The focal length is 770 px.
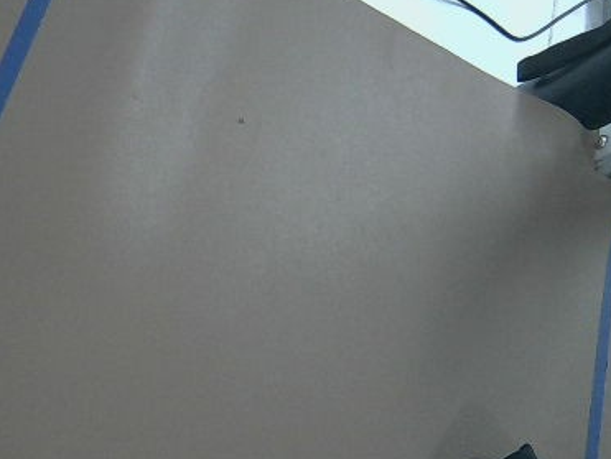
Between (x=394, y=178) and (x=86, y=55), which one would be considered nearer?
(x=86, y=55)

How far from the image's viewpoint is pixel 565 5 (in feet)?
2.515

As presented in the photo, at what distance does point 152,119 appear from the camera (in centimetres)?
40.1

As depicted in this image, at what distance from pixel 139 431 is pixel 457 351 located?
0.198 m

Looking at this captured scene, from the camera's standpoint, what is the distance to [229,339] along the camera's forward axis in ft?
1.263

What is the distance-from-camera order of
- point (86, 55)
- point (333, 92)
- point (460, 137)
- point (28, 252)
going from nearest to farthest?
point (28, 252) → point (86, 55) → point (333, 92) → point (460, 137)

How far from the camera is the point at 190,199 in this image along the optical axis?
0.398m

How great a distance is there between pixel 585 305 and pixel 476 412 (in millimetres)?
120

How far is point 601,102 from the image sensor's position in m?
0.554

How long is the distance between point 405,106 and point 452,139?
0.037 metres

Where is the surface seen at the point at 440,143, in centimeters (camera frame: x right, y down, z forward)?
(8.3, -5.3, 49.4)

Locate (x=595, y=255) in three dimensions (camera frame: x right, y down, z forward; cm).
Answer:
(19.3, 1.8, 53.2)

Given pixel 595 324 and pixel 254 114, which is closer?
pixel 254 114

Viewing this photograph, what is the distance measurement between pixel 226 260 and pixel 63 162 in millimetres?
96

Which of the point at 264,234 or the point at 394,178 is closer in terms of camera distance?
the point at 264,234

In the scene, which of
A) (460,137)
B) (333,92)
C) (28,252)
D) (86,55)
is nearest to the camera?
(28,252)

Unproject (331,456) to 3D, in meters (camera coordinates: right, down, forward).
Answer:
(0.014, 0.118, 0.393)

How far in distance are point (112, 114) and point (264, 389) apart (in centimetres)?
16.0

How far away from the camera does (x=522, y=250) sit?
0.502 m

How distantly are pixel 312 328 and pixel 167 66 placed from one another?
16.1cm

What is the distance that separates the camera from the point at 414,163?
0.479m

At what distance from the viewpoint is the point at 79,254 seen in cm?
36.0

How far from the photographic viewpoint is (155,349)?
14.36 inches
